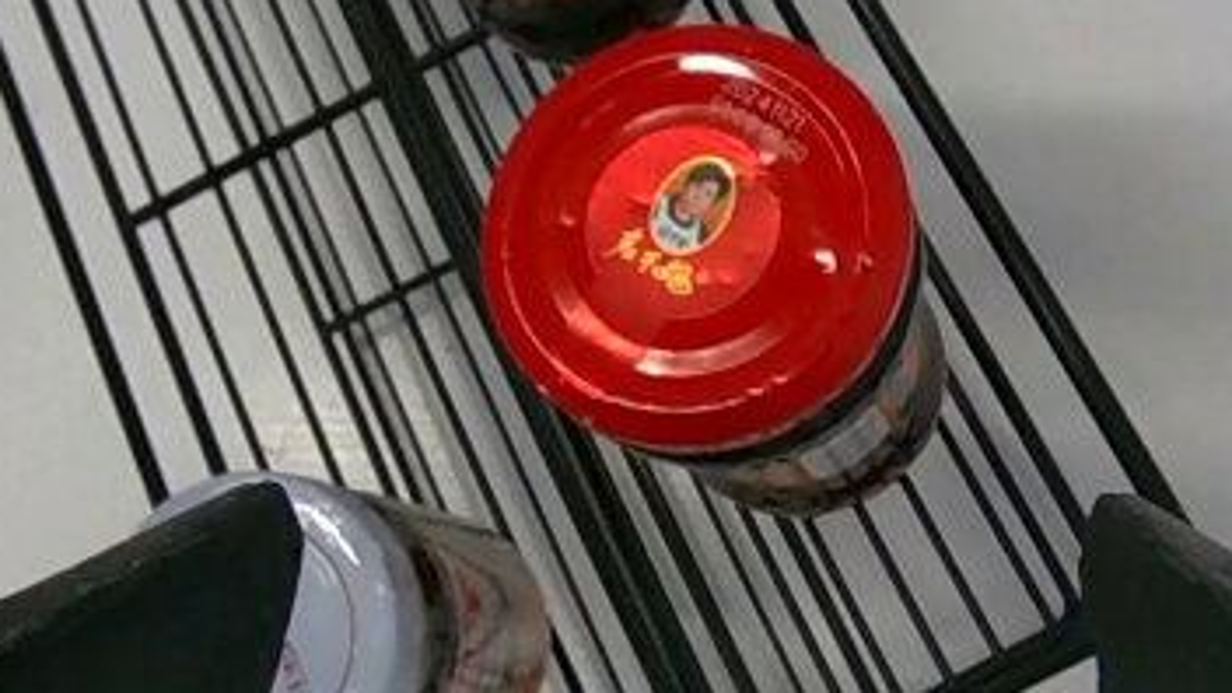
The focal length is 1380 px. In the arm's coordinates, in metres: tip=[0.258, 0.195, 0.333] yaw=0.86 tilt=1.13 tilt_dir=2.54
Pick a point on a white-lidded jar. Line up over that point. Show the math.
White-lidded jar: pixel (348, 642)
Spot straight below the gripper: (933, 634)
Error right in the image ≈ -0.083 m
Error up in the image ≈ -0.011 m
Image right, in the arm's axes = (cos(yaw), sin(yaw)) = (cos(0.86), sin(0.86)) = (0.652, 0.758)
Image up, in the arm's axes = (-sin(yaw), cos(yaw)) = (-0.758, 0.652)
Move = error right × image right + error up × image up = -0.083 × (0.652, 0.758) + (-0.011) × (-0.758, 0.652) = (-0.046, -0.070) m
Goal = tip + move = (0.258, 0.195) + (-0.046, -0.070) = (0.212, 0.125) m
Distance to move = √((-0.046)² + (-0.070)²) = 0.084 m
Already lined up (within 0.02 m)? 0.084 ≥ 0.02, so no
